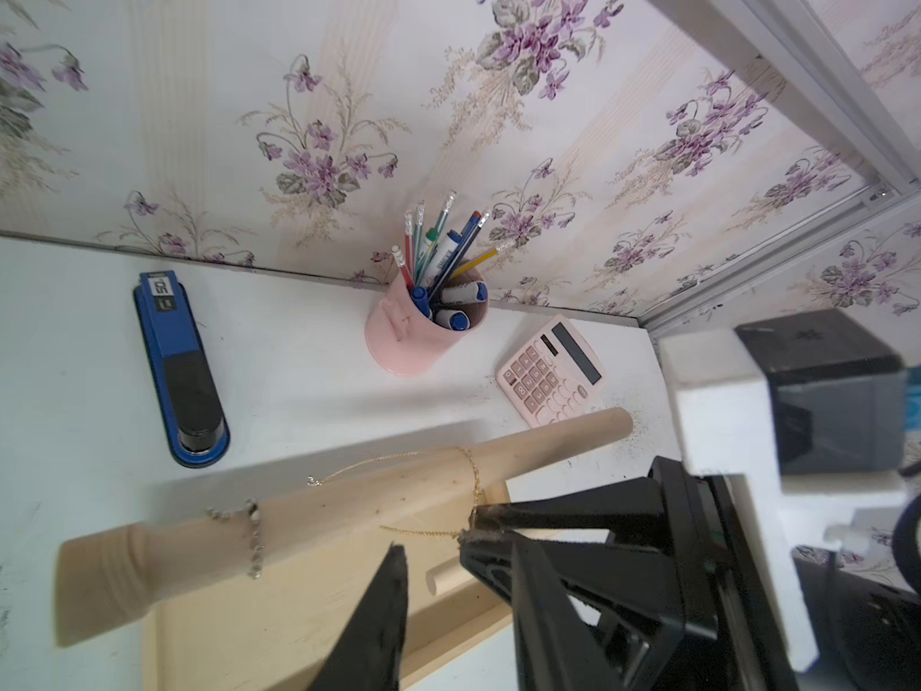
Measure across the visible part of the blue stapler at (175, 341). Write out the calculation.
Physical size ≈ 15.3 cm
Opposite edges: (159, 272), (205, 466)
Size in pixels = √((205 − 159)² + (466 − 272)²) = 199 px
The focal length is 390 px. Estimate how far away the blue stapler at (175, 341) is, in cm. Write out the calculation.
Depth = focal length × physical size / size in pixels = 390 × 15.3 / 199 = 30.0 cm
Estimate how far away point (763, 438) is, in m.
0.093
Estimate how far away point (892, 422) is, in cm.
8.4
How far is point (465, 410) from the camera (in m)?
0.466
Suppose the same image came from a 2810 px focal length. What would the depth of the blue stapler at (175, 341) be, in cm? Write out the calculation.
Depth = focal length × physical size / size in pixels = 2810 × 15.3 / 199 = 216.0 cm
